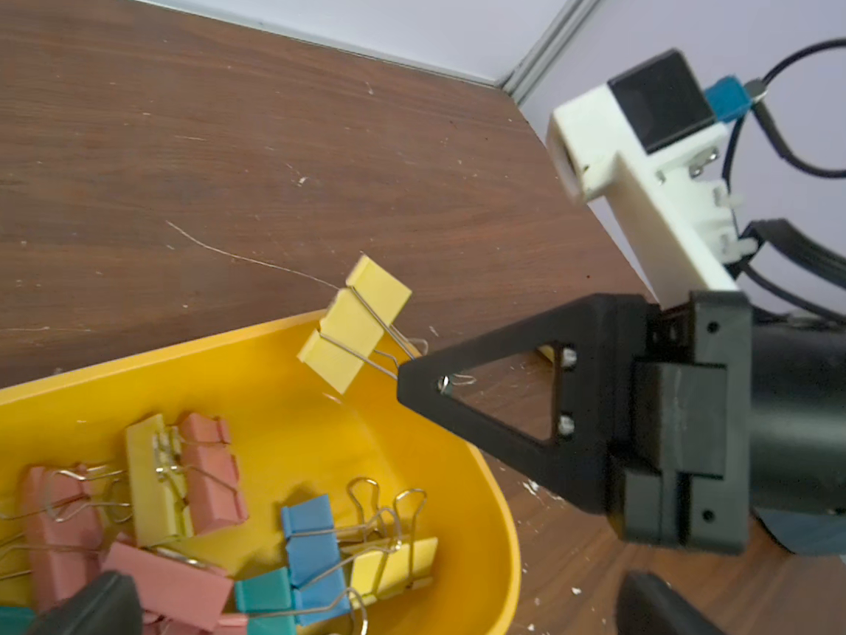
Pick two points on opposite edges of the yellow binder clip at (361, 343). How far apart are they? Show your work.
Actual size ~ 5.3 cm
Edges: (330, 384), (405, 285)
Apparent size = sqrt((405 - 330)**2 + (384 - 285)**2) = 124 px
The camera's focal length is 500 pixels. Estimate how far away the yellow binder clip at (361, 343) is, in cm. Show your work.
Depth = focal length * actual size / apparent size = 500 * 5.3 / 124 = 21.4 cm
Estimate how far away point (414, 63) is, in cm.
64.5
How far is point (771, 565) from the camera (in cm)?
44.1
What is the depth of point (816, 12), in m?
0.506
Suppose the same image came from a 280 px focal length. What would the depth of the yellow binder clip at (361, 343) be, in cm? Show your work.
Depth = focal length * actual size / apparent size = 280 * 5.3 / 124 = 12.0 cm
